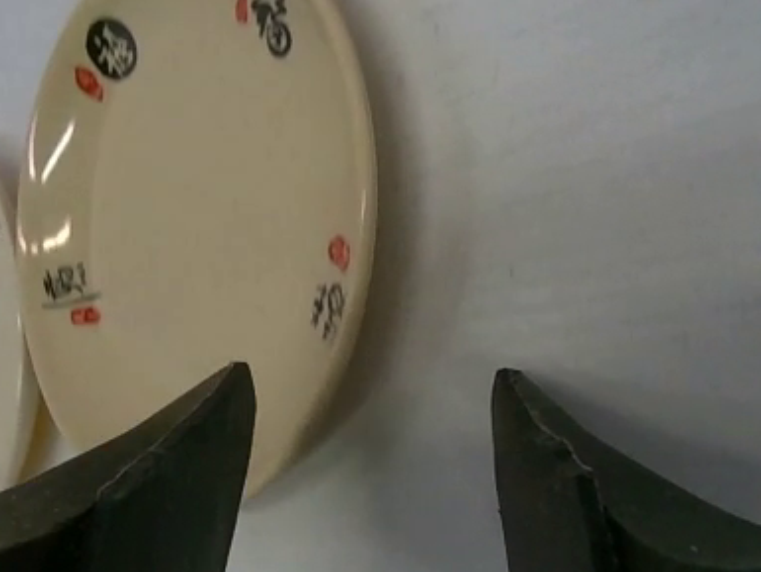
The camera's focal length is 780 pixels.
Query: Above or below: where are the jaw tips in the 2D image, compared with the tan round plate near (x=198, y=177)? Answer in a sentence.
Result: In the 2D image, the jaw tips are below the tan round plate near (x=198, y=177).
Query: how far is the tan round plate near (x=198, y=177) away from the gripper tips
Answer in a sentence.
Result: The distance from the fingertips to the tan round plate near (x=198, y=177) is 92 millimeters.
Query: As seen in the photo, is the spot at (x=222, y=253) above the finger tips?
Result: Yes.
